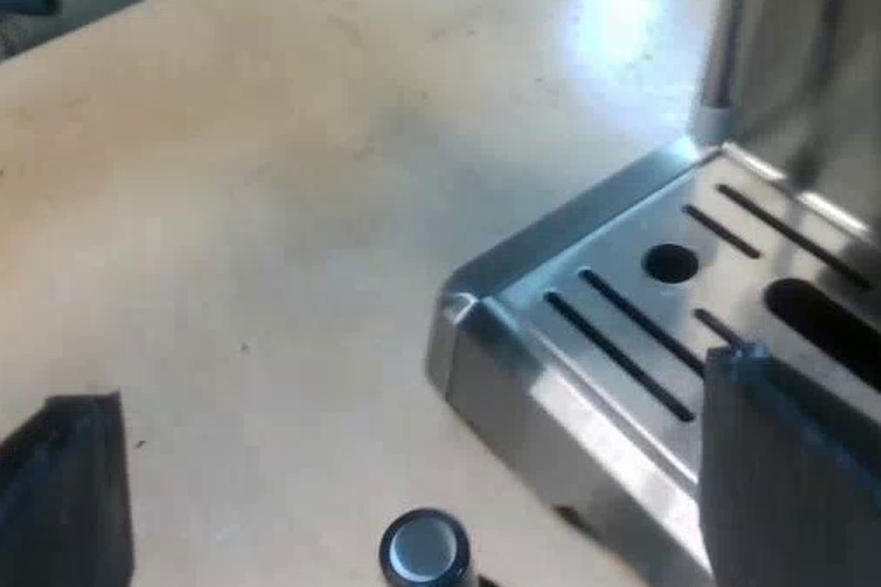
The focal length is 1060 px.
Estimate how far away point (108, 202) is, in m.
0.516
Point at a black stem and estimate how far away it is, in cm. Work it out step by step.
Pixel: (427, 551)
Opposite edges: (378, 557), (472, 557)
Apparent span = 472 - 378 = 94 px
True span: about 2.5 cm
Distance from the camera = focal length * true span / apparent span = 1060 * 2.5 / 94 = 28.2 cm
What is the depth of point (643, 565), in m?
0.318
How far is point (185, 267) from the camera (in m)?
0.476
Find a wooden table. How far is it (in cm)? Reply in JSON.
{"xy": [262, 173], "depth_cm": 51.6}
